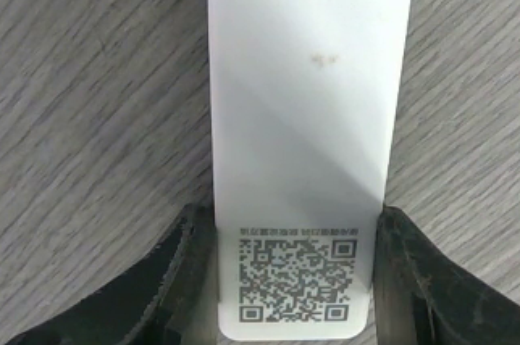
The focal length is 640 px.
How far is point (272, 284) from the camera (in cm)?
14.0
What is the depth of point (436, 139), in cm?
14.7
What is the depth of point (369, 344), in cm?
18.0
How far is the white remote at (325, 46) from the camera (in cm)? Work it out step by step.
Real size ≈ 3.5 cm
Edges: (209, 46), (404, 46)
Apparent size = 404 - 209 = 195 px
Distance = focal length × real size / apparent size = 640 × 3.5 / 195 = 11.5 cm
